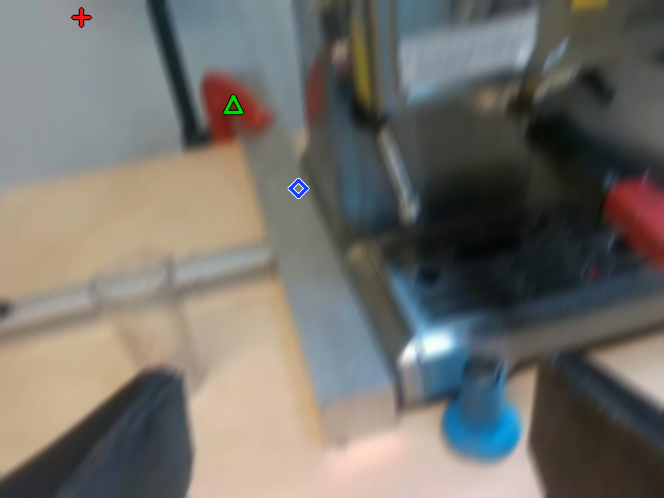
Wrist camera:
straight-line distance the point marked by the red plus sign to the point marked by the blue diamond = 688 mm
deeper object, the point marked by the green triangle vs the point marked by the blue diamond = the point marked by the green triangle
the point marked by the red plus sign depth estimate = 1040 mm
